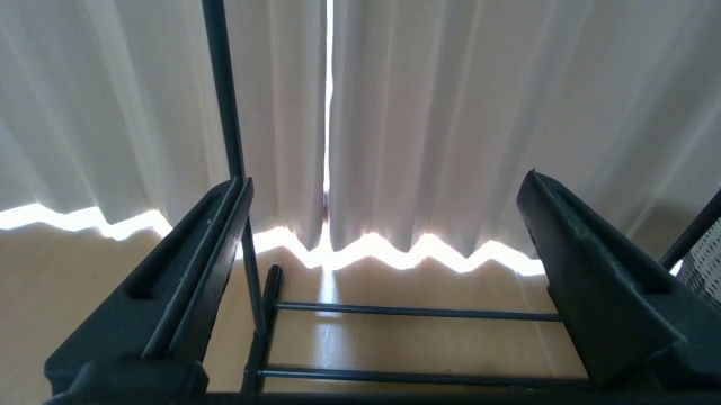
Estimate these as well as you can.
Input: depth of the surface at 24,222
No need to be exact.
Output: 1016 millimetres
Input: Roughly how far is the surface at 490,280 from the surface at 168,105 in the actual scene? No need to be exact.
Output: 905 millimetres
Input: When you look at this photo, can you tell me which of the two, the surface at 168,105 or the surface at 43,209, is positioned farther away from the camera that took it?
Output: the surface at 43,209
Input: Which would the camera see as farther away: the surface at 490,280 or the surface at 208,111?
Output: the surface at 490,280
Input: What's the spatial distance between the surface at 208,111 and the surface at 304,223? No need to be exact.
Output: 370 millimetres
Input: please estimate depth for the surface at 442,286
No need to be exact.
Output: 954 millimetres
